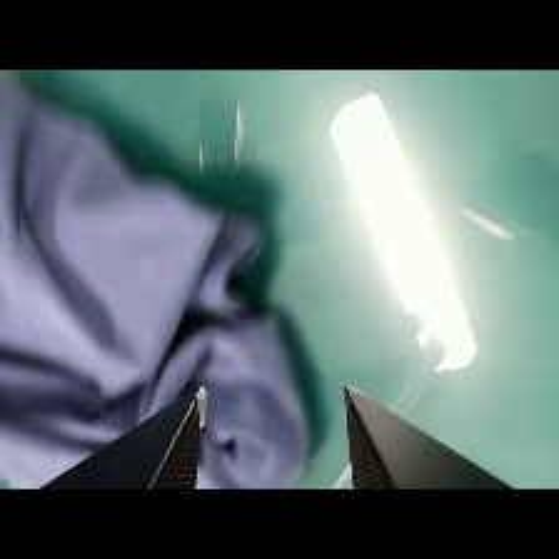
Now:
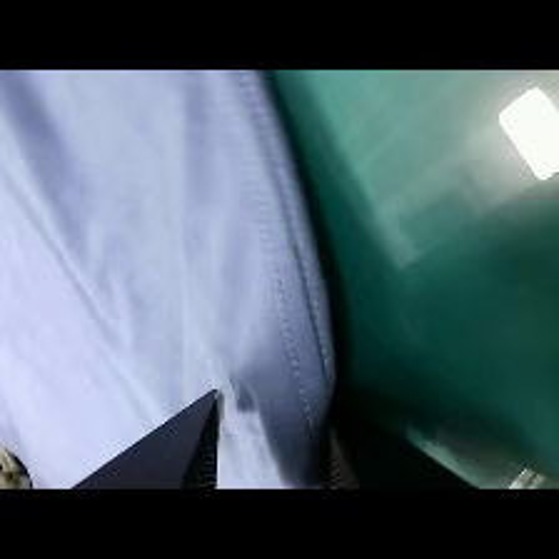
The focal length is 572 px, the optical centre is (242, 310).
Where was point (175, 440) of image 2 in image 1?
on the gripper
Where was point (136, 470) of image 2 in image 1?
on the gripper
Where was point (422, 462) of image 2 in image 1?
on the gripper
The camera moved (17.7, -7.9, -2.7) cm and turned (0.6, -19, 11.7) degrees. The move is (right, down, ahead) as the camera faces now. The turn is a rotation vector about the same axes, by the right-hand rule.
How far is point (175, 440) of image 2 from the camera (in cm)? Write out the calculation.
In image 1: it moves with the camera, so can't triangulate
Depth by eye ≈ 15.2 cm
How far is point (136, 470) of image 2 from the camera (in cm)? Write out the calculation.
In image 1: it moves with the camera, so can't triangulate
Depth by eye ≈ 13.5 cm
